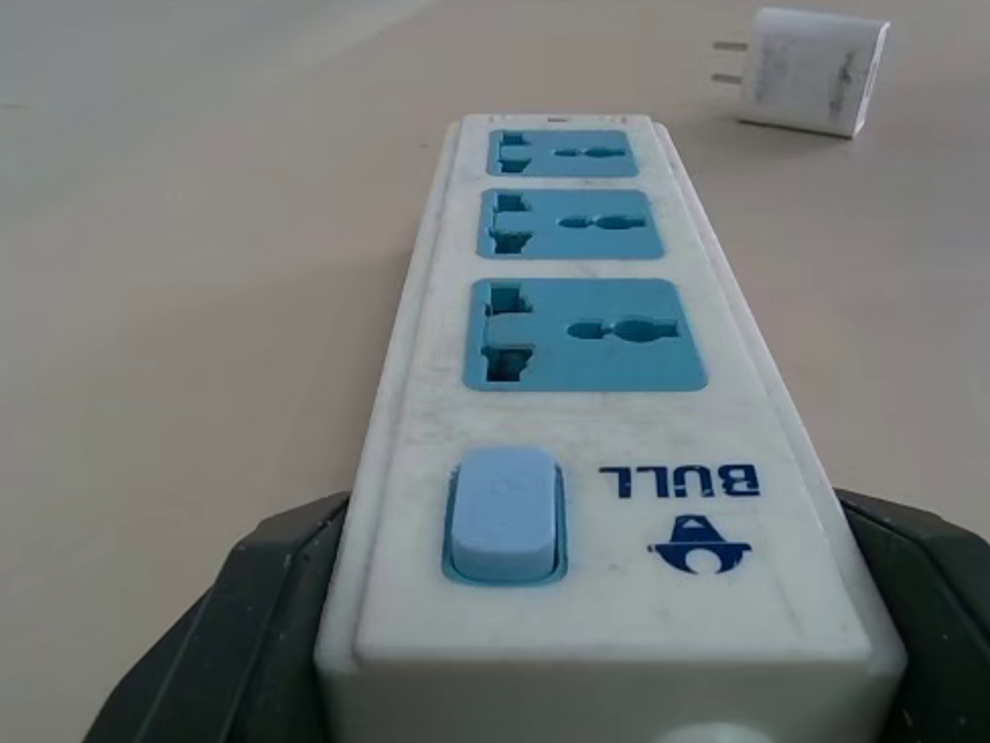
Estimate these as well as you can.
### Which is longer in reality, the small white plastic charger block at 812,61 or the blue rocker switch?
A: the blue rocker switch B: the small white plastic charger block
B

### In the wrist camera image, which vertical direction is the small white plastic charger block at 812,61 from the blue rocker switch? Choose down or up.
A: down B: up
B

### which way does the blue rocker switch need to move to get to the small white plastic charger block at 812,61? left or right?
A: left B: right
B

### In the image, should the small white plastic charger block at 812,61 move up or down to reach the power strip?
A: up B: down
B

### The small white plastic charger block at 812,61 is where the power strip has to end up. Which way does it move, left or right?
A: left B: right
B

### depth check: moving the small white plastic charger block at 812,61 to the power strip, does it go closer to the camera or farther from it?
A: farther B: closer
B

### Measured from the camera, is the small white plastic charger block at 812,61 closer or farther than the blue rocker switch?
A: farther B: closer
A

